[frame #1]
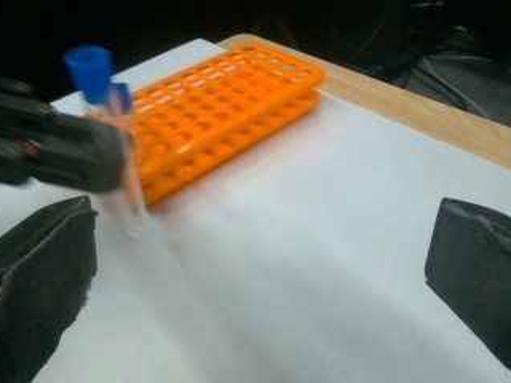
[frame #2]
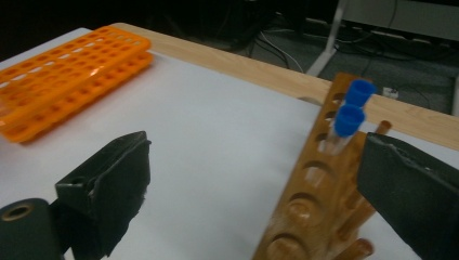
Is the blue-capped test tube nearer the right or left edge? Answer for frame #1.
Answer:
left
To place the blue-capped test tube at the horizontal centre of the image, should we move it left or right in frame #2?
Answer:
left
